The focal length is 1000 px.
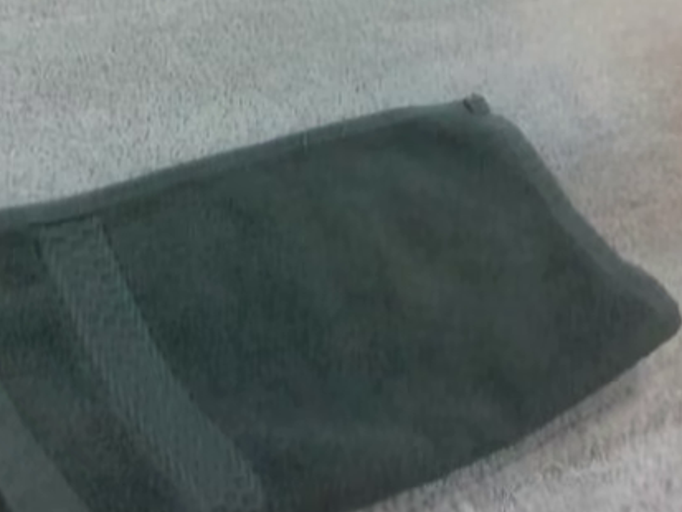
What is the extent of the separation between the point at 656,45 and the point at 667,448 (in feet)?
0.773

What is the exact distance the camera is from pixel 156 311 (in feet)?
1.160

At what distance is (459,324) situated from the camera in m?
0.411

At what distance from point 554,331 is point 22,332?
223 millimetres

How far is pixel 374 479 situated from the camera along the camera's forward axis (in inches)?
14.26

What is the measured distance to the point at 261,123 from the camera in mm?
422

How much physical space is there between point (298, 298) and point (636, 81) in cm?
25.7

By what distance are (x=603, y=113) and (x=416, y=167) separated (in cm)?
13.0

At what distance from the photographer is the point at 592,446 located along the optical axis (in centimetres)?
41.8

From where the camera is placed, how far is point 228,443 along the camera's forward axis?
1.123ft

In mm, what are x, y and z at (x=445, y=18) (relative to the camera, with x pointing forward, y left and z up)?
(493, -51, 116)

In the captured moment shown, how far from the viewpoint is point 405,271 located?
410 millimetres

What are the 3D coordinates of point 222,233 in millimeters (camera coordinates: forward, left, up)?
(380, 45, 8)

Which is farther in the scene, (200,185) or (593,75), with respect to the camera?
(593,75)

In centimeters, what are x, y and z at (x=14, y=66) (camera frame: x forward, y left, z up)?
(39.2, 12.7, 7.3)

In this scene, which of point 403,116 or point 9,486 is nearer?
point 9,486

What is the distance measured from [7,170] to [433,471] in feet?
0.632

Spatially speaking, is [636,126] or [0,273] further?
[636,126]

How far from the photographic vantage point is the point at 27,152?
376mm

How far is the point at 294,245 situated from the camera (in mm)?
390

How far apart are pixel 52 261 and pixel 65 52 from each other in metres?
0.104
